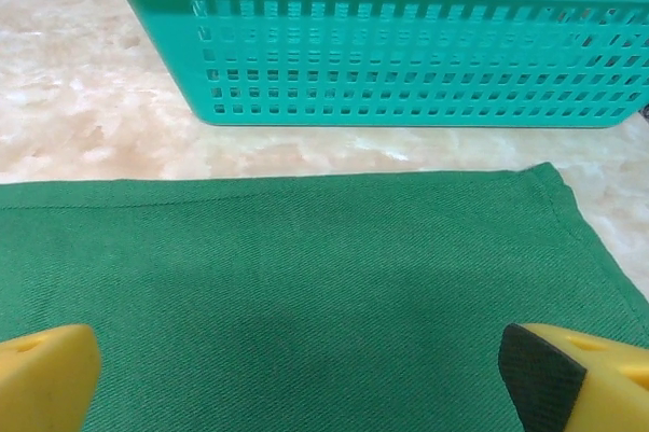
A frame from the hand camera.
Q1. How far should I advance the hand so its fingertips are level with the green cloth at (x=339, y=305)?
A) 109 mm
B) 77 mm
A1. B

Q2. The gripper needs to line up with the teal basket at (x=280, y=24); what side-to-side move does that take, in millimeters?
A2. 11 mm left

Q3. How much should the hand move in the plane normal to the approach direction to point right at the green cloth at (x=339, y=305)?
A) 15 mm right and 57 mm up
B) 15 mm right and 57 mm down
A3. B

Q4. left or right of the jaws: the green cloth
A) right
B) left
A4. A

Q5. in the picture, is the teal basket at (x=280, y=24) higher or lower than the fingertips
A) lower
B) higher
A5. B

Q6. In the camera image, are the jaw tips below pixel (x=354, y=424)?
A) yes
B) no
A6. B

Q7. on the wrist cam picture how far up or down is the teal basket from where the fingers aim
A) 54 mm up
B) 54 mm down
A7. A

